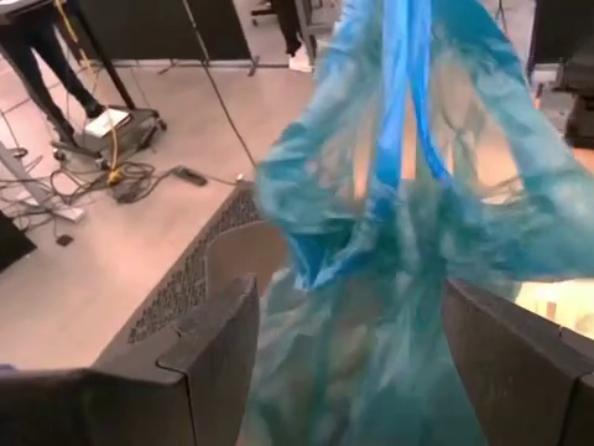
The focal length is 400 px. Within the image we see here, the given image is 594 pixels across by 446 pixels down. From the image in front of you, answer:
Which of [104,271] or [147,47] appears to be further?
[147,47]

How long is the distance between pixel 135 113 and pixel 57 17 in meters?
0.745

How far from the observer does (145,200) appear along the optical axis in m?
2.377

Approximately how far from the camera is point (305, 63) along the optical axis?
10.549 feet

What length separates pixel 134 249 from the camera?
2.064 meters

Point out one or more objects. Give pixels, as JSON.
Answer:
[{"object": "translucent blue bag", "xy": [417, 248]}]

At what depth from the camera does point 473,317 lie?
0.084 meters

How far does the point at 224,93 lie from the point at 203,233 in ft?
8.191

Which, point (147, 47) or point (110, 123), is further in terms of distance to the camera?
point (147, 47)

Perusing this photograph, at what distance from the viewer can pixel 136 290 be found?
183.5 centimetres

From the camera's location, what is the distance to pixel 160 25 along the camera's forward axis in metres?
3.509

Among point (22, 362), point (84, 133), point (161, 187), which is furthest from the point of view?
point (84, 133)

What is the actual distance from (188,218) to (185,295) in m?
1.303

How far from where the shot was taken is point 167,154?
2.735 metres

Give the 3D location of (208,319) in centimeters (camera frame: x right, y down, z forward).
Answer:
(-1.7, 1.8, 7.8)

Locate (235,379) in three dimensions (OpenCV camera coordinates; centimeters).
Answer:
(-1.3, 3.3, 8.4)

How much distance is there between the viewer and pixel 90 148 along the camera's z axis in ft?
9.165

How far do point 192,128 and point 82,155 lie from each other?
78.8 centimetres
